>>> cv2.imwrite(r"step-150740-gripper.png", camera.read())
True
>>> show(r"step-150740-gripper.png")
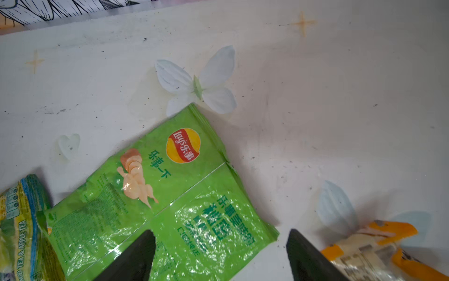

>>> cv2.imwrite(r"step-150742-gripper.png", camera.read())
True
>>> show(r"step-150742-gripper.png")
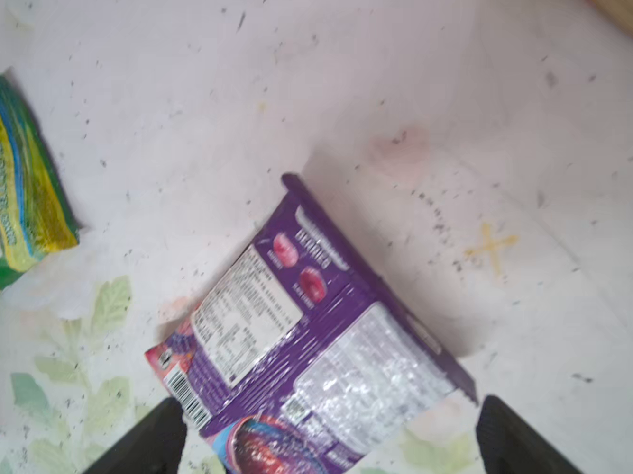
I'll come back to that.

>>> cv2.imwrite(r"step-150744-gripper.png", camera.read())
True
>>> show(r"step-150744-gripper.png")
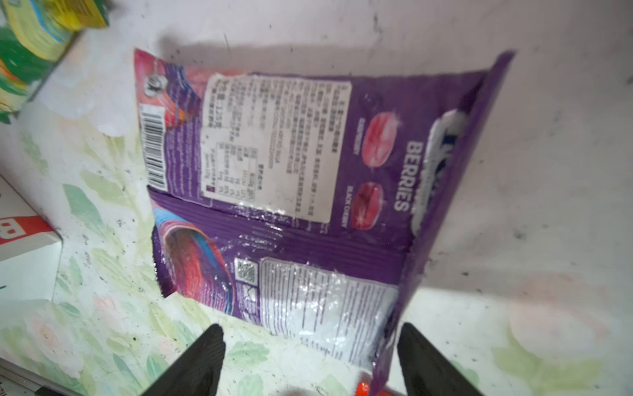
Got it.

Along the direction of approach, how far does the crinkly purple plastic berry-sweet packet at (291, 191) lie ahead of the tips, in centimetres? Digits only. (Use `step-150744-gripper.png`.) 1.5
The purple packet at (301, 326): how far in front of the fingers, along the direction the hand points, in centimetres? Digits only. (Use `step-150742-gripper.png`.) 7.0
